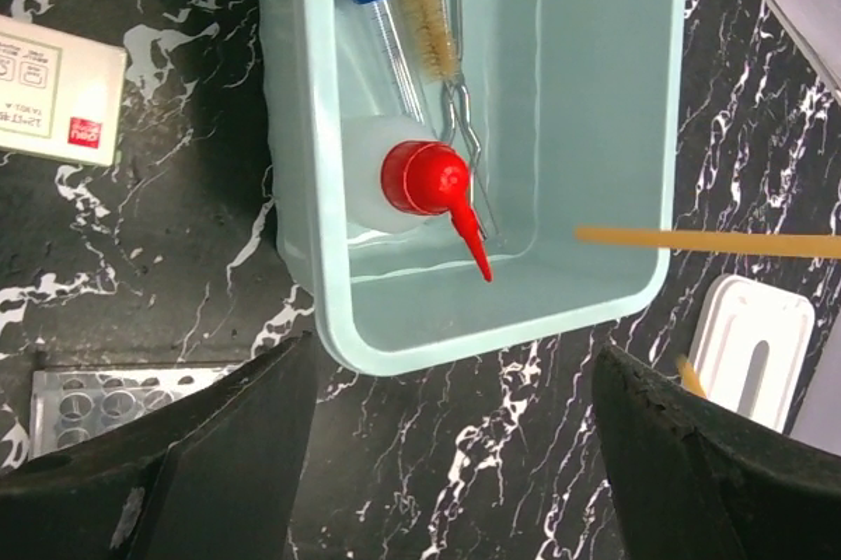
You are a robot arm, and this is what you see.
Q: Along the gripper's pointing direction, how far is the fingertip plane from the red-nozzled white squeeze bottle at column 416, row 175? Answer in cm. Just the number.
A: 11.9
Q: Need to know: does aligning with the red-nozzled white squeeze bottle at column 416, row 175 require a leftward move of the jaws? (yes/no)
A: Yes
